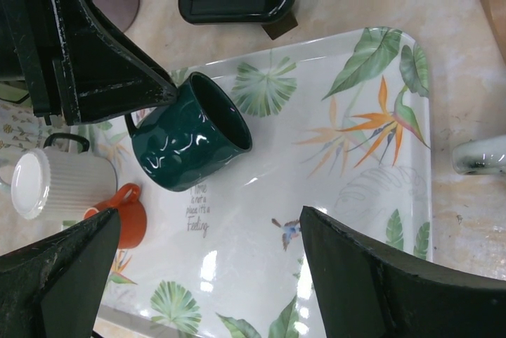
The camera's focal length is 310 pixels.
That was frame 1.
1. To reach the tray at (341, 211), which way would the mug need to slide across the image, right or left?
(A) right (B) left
(A)
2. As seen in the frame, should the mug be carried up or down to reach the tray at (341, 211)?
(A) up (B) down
(B)
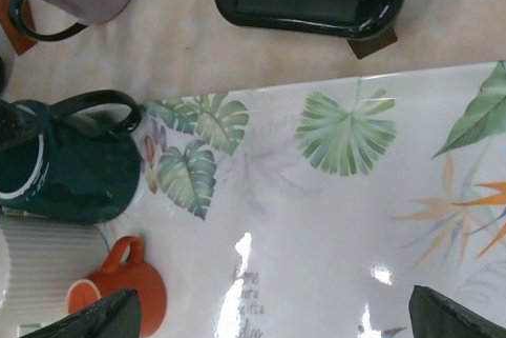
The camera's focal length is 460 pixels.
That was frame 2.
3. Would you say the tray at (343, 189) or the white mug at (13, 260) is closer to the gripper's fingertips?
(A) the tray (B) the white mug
(A)
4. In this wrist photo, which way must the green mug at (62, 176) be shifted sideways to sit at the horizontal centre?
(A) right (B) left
(A)
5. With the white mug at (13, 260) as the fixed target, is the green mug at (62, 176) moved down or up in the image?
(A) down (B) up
(A)
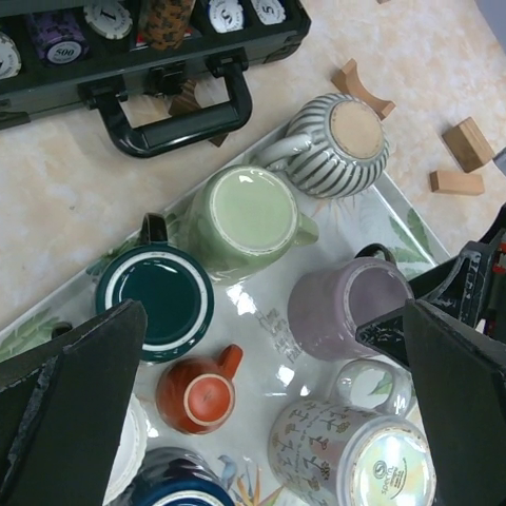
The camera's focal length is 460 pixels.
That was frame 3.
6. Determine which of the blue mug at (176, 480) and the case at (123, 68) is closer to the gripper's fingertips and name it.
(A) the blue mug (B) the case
(A)
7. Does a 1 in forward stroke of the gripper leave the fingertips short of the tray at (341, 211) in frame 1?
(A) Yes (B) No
(A)
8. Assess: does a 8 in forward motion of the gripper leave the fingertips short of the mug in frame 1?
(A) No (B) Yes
(A)
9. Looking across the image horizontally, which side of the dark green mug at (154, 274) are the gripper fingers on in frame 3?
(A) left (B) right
(B)
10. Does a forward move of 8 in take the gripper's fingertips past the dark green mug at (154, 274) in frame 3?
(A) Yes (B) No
(A)
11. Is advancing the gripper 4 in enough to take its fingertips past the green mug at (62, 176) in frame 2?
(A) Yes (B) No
(B)
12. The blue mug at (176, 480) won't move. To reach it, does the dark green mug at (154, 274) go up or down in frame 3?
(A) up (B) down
(B)
